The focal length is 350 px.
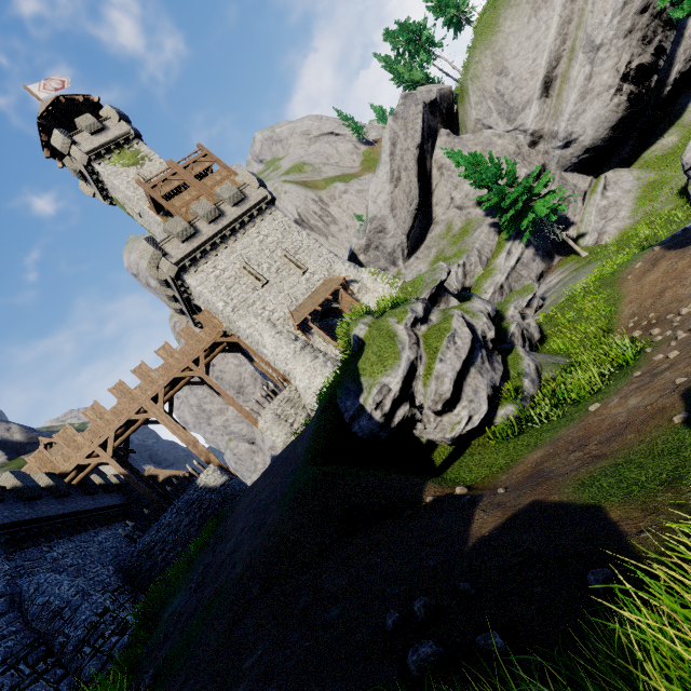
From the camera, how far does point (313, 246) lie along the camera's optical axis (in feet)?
94.0

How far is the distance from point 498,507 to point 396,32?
207 feet

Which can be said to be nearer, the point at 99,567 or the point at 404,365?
the point at 404,365

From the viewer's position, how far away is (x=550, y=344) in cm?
1847

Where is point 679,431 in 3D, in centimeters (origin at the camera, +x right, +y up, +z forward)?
(527, -135, 545)

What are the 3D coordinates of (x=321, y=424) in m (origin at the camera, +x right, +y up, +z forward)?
(-0.91, -2.97, 12.94)

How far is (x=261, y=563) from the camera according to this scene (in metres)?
8.28

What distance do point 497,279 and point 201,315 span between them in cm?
2419

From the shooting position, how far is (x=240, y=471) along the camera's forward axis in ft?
246

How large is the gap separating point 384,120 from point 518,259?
35.6 metres

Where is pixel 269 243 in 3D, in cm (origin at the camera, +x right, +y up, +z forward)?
(-615, 824, 2791)

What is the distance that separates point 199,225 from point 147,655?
83.3ft

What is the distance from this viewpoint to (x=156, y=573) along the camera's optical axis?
20.8 meters

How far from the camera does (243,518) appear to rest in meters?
13.8

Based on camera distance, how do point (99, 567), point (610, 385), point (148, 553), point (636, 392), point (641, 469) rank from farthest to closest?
1. point (148, 553)
2. point (99, 567)
3. point (610, 385)
4. point (636, 392)
5. point (641, 469)

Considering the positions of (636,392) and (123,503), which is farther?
(123,503)

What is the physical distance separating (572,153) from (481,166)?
1021cm

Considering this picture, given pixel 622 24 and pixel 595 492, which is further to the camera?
pixel 622 24

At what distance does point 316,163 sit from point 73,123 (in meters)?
37.5

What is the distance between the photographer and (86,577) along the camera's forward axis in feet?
58.2

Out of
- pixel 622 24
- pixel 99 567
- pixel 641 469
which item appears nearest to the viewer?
pixel 641 469

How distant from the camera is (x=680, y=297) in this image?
12320mm

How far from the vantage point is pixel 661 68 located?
26.1 m
